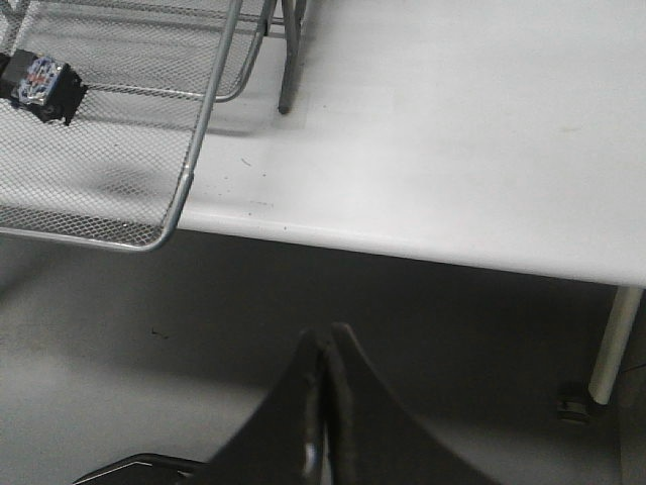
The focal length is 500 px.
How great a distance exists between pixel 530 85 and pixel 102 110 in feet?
1.259

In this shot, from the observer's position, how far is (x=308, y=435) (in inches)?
2.79

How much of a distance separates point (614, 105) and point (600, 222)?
115 millimetres

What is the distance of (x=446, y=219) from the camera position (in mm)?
394

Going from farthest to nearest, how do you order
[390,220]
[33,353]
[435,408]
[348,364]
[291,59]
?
[33,353], [435,408], [291,59], [390,220], [348,364]

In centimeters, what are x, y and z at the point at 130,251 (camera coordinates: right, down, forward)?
(-11.1, 1.2, 29.3)

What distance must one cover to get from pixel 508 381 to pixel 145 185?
2.821 feet

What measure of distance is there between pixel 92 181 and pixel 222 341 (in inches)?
28.70

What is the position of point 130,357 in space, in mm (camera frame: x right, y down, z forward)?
(-417, 278, 1102)

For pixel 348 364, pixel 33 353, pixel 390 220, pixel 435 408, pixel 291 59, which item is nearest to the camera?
pixel 348 364

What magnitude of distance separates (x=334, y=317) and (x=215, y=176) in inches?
28.52

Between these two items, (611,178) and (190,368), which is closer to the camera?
(611,178)

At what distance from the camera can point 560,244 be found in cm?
38.0

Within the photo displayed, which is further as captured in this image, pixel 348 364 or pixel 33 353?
pixel 33 353

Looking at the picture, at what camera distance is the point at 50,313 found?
1.159 meters

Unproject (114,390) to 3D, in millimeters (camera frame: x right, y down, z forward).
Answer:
(-440, 342, 1075)

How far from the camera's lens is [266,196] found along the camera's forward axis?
0.411 meters

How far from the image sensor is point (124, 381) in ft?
3.549

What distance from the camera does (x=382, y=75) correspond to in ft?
1.496

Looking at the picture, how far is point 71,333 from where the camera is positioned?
113.6 centimetres

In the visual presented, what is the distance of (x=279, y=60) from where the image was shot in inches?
18.48

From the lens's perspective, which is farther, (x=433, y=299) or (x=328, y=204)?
(x=433, y=299)

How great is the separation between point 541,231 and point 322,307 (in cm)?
75.9
